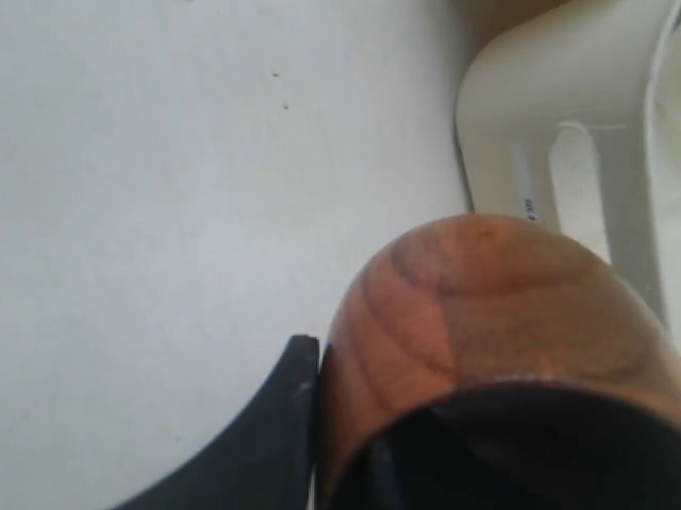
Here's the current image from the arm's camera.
> What depth does the camera see point (x=170, y=28) at?
24.1 centimetres.
> Let me know whether point (x=50, y=281) is farther from the camera than 11 centimetres. True or false?
True.
> In the actual world, point (x=202, y=261) is how far from point (x=152, y=470)?
11.5 centimetres.
> Depth reading at point (x=112, y=103)?
24.1 centimetres.
> What's the depth to point (x=152, y=470)?
27.8 centimetres.
